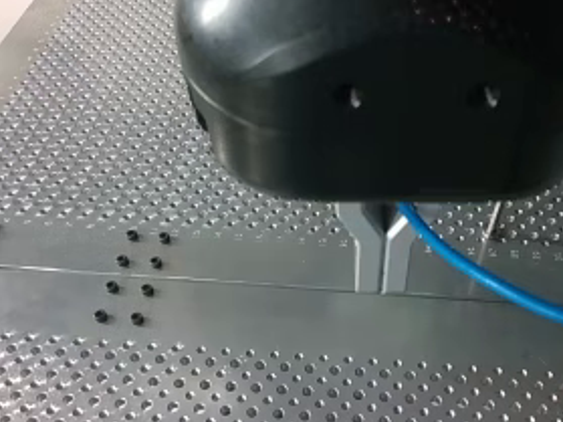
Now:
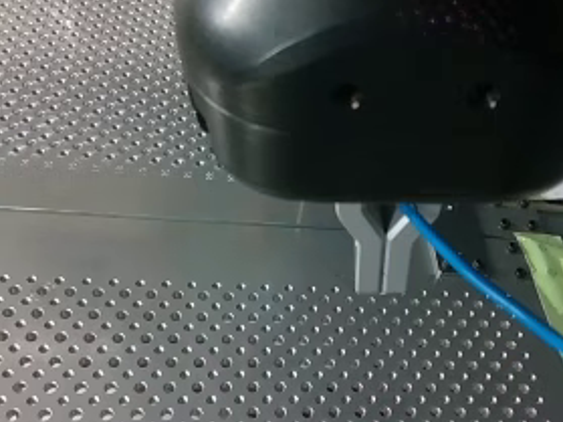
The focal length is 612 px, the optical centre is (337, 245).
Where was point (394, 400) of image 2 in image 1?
out of view
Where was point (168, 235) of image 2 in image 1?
[348, 308]
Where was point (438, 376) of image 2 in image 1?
out of view
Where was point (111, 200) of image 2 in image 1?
[294, 272]
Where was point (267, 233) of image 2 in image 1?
[446, 307]
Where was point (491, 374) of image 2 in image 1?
out of view
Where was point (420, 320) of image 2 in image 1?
out of view
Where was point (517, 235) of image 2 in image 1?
out of view
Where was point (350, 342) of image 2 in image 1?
out of view
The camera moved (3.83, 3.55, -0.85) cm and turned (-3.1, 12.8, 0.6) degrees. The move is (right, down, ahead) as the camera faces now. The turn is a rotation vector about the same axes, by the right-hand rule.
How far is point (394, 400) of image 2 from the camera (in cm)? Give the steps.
In image 1: out of view, so can't triangulate
Depth by eye ~ 47.5 cm
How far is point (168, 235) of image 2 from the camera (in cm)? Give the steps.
In image 1: (348, 308)
Lens distortion: small
Corrected for the turn = (348, 308) rotated by (3.1, -12.8, -0.6) degrees = (210, 276)
Disparity in x = 210 - 168 = 42 px
Pixels from centre = 210 - 337 = -127 px
Depth = (focal length * move right - pixels from centre * move ahead) / disparity = (612 * 3.83 - (-127) * (-0.85)) / 42 = (2343.96 - 107.95) / 42 = 2236.01 / 42 = 53.2 cm
